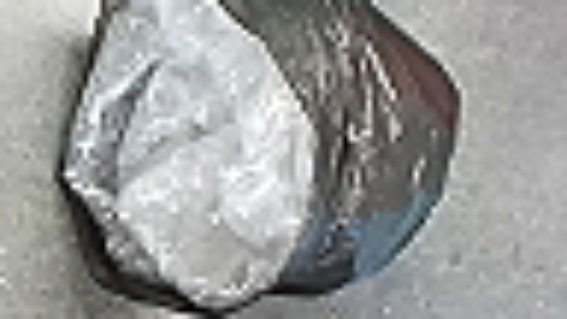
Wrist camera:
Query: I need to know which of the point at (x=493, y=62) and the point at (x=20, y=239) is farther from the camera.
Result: the point at (x=493, y=62)
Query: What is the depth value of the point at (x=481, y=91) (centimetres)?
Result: 82.3cm
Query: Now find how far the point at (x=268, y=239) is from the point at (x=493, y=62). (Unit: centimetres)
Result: 61.9cm
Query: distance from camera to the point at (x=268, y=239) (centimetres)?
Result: 34.2cm
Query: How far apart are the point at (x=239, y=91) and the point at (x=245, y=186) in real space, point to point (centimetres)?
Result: 6.0cm
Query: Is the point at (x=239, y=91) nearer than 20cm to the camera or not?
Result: no
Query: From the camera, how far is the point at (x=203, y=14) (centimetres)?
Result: 35.1cm
